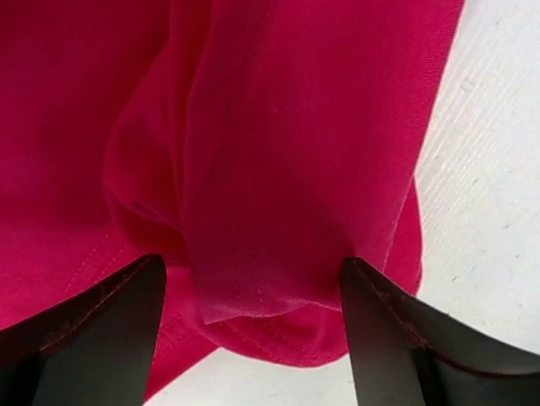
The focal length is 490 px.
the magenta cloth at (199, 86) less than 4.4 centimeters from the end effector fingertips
no

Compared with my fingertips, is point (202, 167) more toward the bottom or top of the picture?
top

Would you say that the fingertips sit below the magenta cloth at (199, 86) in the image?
yes

